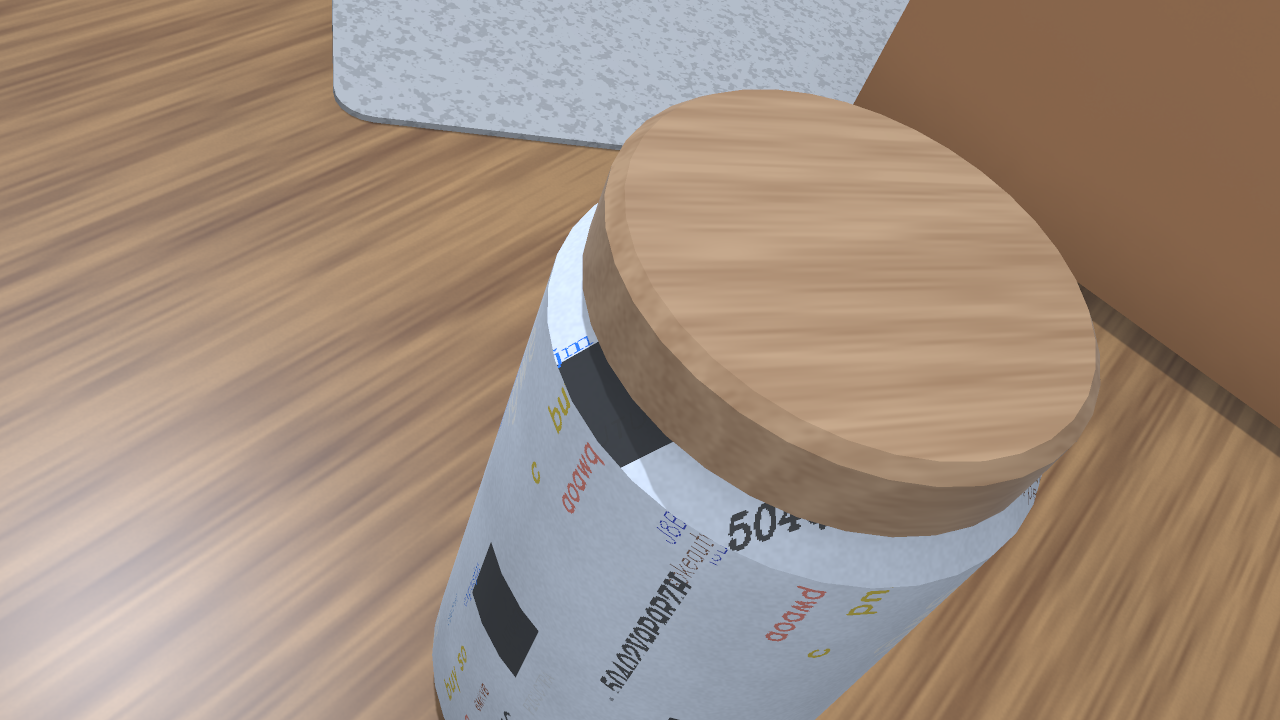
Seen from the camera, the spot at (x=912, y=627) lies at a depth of 0.150 metres.
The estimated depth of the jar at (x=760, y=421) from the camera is 0.115 metres.
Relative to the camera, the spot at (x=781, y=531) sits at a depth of 0.125 metres.
